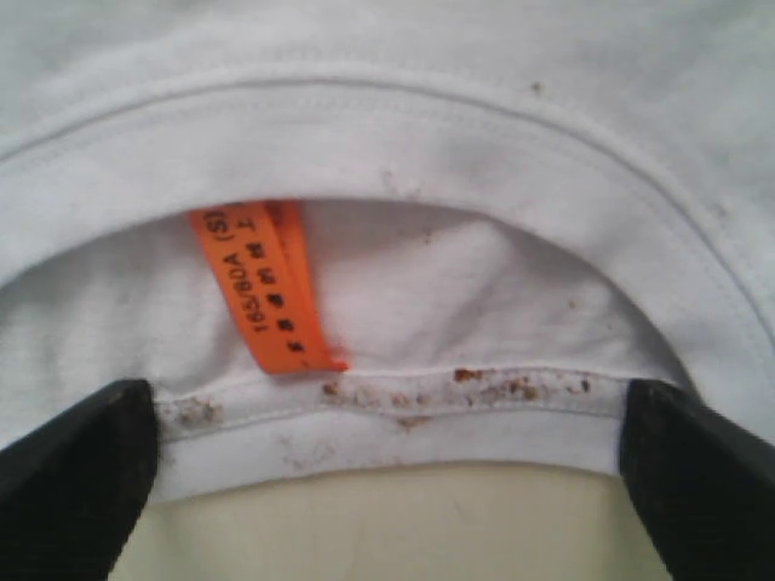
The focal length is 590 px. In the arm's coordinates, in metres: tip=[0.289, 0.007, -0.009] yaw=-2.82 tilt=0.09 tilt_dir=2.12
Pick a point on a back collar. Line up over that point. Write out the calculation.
Back collar: at (400, 418)
Going straight down, the gripper lands at: (393, 422)
Offset right in the image ≈ 0.001 m
Offset up in the image ≈ 0.004 m
Image right, in the arm's axes = (cos(yaw), sin(yaw)) = (cos(-2.82), sin(-2.82)) = (-0.949, -0.316)
Image up, in the arm's axes = (-sin(yaw), cos(yaw)) = (0.316, -0.949)
Move = offset right * image right + offset up * image up = 0.001 * (-0.949, -0.316) + 0.004 * (0.316, -0.949) = (0.000, -0.004) m
Target = tip + move = (0.289, 0.007) + (0.000, -0.004) = (0.289, 0.003) m
Distance to move = sqrt(0.000^2 + (-0.004)^2) = 0.004 m
Lined up already (within 0.02 m)? 0.004 < 0.02, so yes
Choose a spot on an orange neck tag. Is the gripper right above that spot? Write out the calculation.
Orange neck tag: at (273, 291)
Going straight down, the gripper lands at: (393, 422)
Offset right in the image ≈ -0.021 m
Offset up in the image ≈ 0.032 m
Image right, in the arm's axes = (cos(yaw), sin(yaw)) = (cos(-2.82), sin(-2.82)) = (-0.949, -0.316)
Image up, in the arm's axes = (-sin(yaw), cos(yaw)) = (0.316, -0.949)
Move = offset right * image right + offset up * image up = -0.021 * (-0.949, -0.316) + 0.032 * (0.316, -0.949) = (0.030, -0.024) m
Target = tip + move = (0.289, 0.007) + (0.030, -0.024) = (0.319, -0.017) m
Distance to move = sqrt(0.030^2 + (-0.024)^2) = 0.038 m
Lined up (within 0.02 m)? 0.038 >= 0.02, so no
